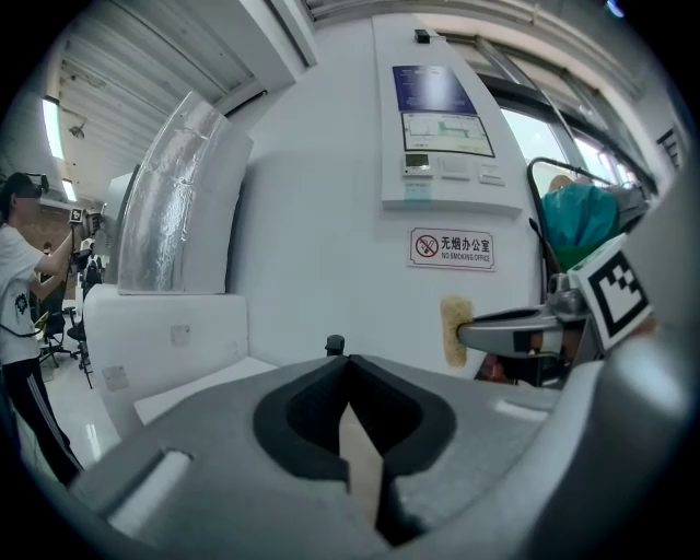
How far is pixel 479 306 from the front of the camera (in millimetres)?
384

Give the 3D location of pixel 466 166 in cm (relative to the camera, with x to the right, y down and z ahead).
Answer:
(34.8, -32.5, 37.3)

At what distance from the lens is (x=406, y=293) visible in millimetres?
444

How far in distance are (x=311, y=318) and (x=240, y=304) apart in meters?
0.284

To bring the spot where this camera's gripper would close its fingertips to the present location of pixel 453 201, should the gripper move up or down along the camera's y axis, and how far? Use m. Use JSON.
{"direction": "up", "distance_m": 0.260}

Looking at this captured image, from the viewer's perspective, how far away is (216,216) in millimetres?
478

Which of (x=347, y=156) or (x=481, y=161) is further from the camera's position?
(x=347, y=156)

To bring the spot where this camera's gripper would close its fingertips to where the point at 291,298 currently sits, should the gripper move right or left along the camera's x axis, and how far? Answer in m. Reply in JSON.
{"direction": "left", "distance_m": 0.196}

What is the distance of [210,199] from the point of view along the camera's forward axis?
0.445m

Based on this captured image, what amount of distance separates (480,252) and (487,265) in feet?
0.137

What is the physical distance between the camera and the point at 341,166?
52.7 cm

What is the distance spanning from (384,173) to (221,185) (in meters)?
0.578

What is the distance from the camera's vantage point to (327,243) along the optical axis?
0.515 meters

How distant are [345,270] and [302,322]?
215mm

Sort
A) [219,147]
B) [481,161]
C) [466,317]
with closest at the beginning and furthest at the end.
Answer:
[466,317] < [481,161] < [219,147]

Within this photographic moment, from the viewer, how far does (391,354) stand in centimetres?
43.6

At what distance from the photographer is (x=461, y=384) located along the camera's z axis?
0.200 feet

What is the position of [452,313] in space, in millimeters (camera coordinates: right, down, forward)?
(118, 42, 168)

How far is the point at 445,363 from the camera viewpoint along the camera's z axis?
15.52 inches

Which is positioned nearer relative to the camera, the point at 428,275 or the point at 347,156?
the point at 428,275

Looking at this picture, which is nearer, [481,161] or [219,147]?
[481,161]

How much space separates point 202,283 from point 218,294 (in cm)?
6.4

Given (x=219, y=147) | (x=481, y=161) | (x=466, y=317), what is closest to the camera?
(x=466, y=317)

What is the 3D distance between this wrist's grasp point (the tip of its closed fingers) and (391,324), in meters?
0.363

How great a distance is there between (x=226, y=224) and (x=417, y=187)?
0.663 m

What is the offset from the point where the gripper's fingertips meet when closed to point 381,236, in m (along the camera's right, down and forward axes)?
(0.089, -0.172, 0.366)

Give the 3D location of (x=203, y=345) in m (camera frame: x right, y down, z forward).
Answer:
(-0.439, 0.209, 0.387)
